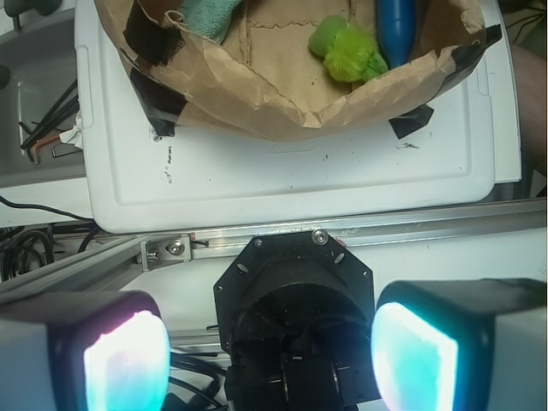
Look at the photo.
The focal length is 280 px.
Locate a white tray and estimate the distance from the camera (centimeters). If it isn't there, say "None".
Answer: <290, 175>, 25.7 centimetres
camera to the surface at <70, 238> longer than camera to the surface at <211, 64>? Return a boolean.
Answer: True
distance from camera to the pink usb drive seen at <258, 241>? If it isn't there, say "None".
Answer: None
Point to an aluminium rail. If it isn't there, say "None".
Answer: <386, 232>
